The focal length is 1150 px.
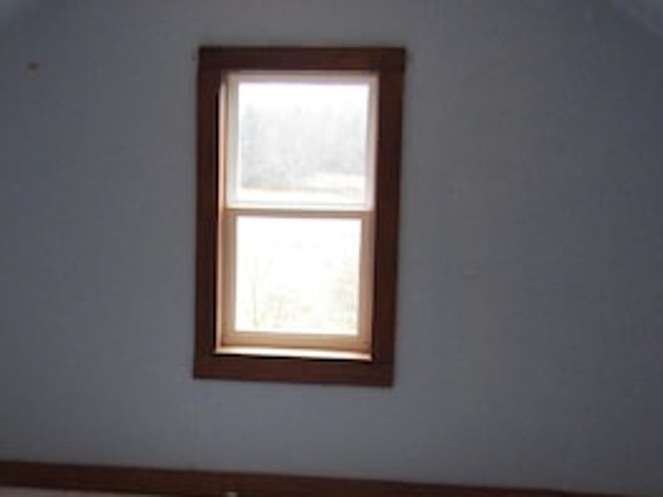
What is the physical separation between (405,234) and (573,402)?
87 cm

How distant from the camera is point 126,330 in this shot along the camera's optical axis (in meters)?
4.32

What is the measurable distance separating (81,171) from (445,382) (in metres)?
1.57

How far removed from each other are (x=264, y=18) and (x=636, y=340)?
69.6 inches

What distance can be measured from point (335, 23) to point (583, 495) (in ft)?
6.39

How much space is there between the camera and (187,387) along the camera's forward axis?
433 centimetres

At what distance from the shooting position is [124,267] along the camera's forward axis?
429 centimetres

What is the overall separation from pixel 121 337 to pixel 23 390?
1.46 ft

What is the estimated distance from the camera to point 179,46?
4211 millimetres

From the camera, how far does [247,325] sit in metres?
4.44

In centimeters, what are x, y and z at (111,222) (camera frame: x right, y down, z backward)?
(-83, -10, -428)

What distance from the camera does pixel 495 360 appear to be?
428 cm

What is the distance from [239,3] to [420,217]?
1.01 meters

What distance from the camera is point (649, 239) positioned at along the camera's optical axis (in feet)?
13.8

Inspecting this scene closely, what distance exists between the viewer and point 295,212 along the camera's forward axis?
14.2 feet

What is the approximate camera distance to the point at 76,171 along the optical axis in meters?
4.26

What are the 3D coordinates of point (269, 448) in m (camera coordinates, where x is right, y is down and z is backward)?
(-0.24, 0.76, -4.35)

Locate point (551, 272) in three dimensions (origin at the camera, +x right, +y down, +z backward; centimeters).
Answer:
(78, 9, -424)
